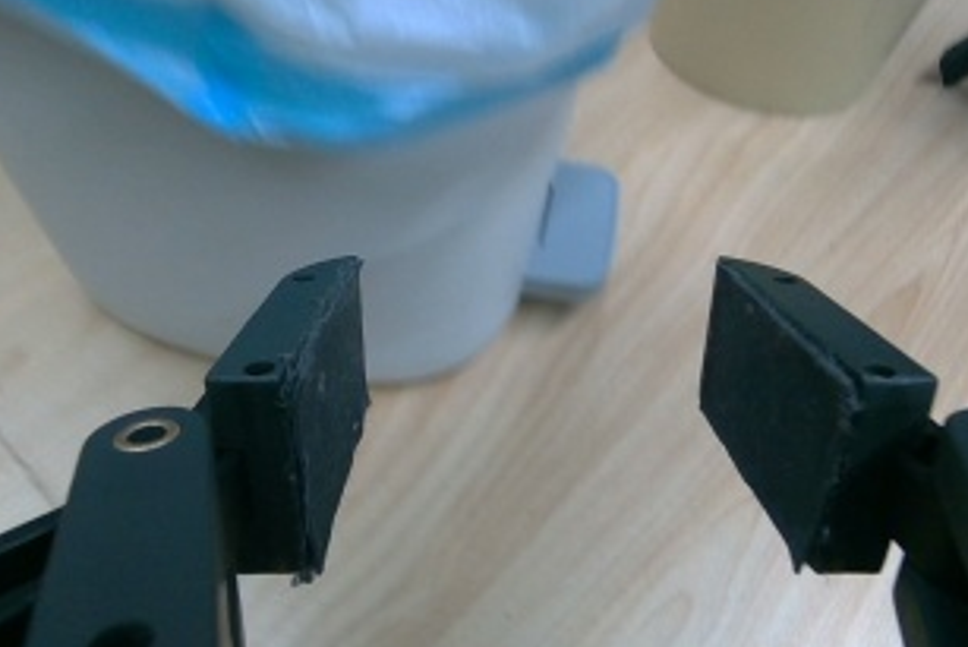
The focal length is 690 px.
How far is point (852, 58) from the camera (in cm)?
35.6
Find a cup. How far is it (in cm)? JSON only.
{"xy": [780, 20], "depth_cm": 34.1}
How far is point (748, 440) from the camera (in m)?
0.10
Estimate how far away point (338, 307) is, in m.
0.10
